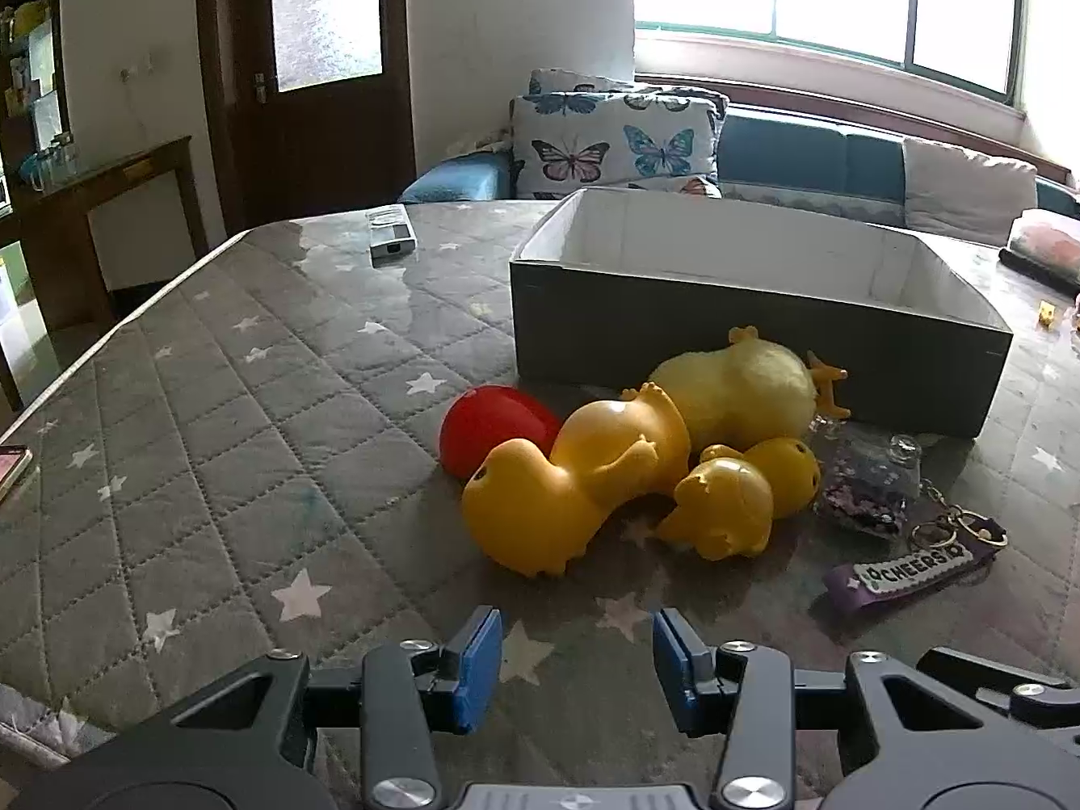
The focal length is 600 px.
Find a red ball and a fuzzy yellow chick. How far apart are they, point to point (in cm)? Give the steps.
Red ball: at (495, 421), depth: about 26.6 cm
Fuzzy yellow chick: at (737, 388), depth: about 25.1 cm
Gap in the image plane: about 10.6 cm
Depth gap = 26.6 - 25.1 = 1.5 cm
Straight-line distance = sqrt(gap in the image plane^2 + depth gap^2) = sqrt(10.6^2 + 1.5^2) = 10.7 cm
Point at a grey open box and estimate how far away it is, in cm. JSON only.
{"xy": [643, 324], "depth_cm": 29.9}
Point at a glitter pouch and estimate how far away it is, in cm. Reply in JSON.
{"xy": [870, 486], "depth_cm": 23.6}
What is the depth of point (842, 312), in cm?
27.1
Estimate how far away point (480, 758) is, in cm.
17.1
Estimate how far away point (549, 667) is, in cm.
19.8
